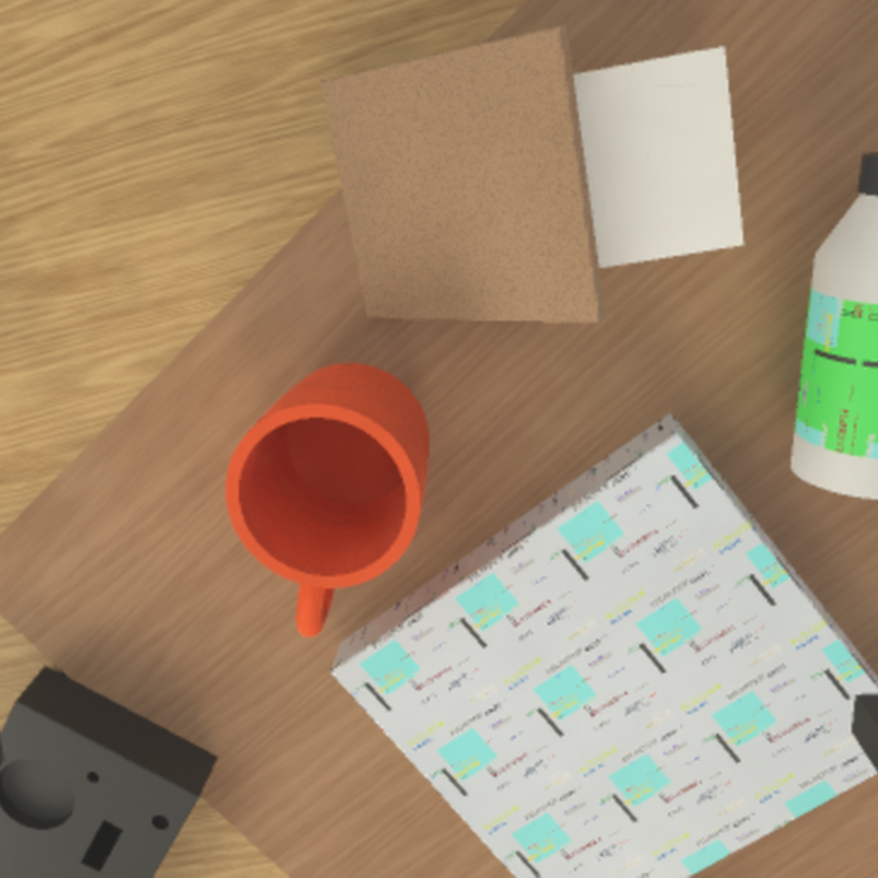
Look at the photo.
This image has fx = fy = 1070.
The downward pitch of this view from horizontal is 70°.
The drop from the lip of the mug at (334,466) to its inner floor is 64 millimetres.
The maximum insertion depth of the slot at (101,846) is 17 millimetres.
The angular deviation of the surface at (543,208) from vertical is 52°.
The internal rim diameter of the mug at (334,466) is 62 millimetres.
